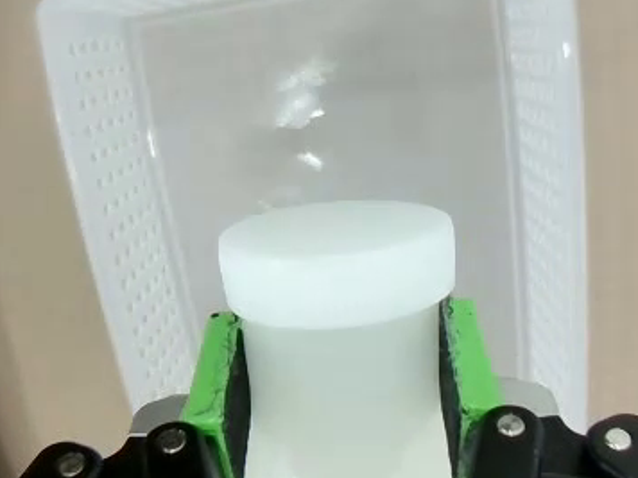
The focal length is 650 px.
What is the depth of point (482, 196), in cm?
33.0
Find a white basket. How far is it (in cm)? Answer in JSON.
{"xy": [203, 70], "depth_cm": 31.8}
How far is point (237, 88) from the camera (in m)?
0.320
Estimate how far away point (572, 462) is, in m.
0.098
